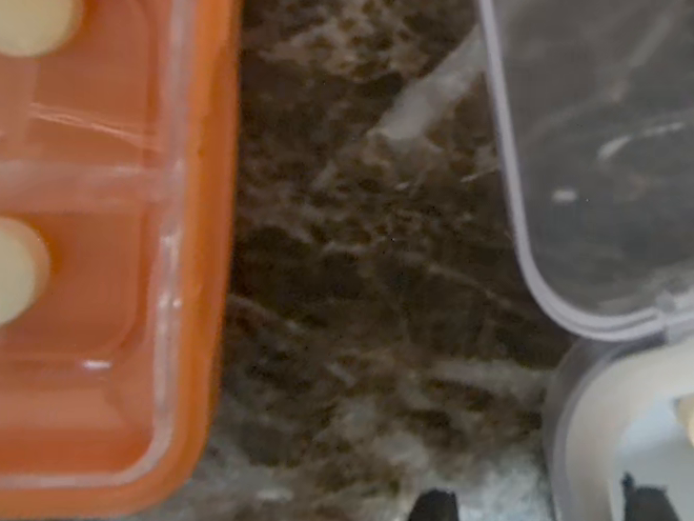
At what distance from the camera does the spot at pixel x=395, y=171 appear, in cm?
It's roughly 10 cm from the lens.
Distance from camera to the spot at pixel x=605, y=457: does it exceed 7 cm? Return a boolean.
True
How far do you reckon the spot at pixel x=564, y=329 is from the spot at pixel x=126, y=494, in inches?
Approximately 2 in.
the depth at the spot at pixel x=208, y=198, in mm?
It's about 88 mm away.
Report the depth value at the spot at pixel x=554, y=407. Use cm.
11 cm.
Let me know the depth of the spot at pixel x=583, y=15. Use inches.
It's roughly 4 in from the lens.
